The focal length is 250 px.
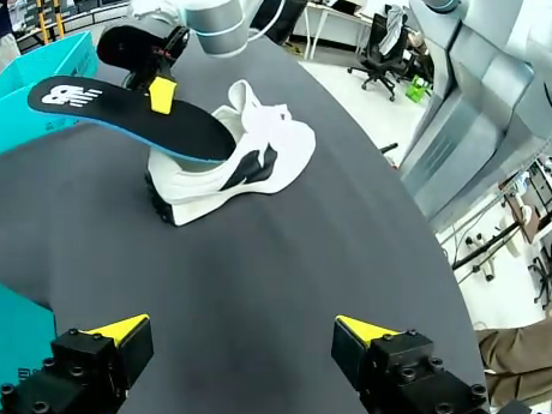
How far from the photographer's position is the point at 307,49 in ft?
9.23

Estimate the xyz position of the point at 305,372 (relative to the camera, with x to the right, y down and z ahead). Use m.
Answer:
(0.041, 0.197, 0.258)

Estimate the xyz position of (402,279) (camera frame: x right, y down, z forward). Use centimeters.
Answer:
(21.0, 11.2, 36.6)

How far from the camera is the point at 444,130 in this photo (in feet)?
1.96

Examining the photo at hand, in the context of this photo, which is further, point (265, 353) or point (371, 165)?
point (371, 165)

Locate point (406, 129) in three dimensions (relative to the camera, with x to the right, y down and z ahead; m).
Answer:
(1.365, -0.816, 2.302)

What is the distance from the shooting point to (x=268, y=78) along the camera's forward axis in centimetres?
63.9

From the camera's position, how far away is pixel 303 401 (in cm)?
23.5

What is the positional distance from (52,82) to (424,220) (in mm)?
616

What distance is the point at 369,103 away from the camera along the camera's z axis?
2387mm

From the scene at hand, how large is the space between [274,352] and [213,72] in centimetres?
66.3

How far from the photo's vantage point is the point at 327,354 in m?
0.28

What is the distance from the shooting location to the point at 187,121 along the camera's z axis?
0.27 m

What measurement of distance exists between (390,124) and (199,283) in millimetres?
2501

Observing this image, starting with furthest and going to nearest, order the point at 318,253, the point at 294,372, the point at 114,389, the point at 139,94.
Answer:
the point at 318,253
the point at 294,372
the point at 139,94
the point at 114,389

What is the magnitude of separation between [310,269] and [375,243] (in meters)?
0.13

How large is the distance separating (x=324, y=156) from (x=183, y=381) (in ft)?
1.44

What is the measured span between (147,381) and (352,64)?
3891mm

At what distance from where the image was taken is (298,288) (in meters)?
0.32

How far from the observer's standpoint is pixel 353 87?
2.56 metres

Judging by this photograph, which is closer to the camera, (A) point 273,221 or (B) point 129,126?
(B) point 129,126

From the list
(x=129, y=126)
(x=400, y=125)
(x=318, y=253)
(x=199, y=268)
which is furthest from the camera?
(x=400, y=125)

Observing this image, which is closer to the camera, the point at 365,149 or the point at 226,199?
the point at 226,199
